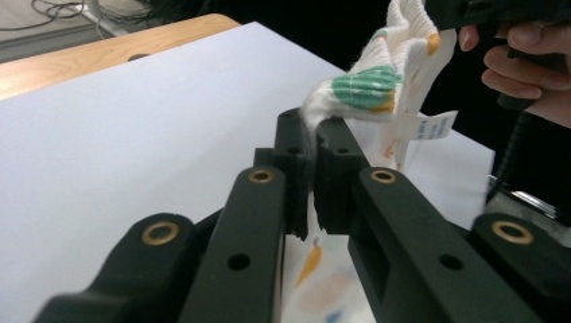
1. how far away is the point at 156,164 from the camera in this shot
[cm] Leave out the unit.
30.1
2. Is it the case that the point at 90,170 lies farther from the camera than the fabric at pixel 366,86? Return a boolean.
True
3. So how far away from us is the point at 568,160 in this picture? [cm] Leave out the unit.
80.2
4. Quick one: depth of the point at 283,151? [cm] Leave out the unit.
9.0
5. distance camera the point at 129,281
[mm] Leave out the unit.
50
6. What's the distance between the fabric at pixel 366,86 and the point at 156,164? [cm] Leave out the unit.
25.5
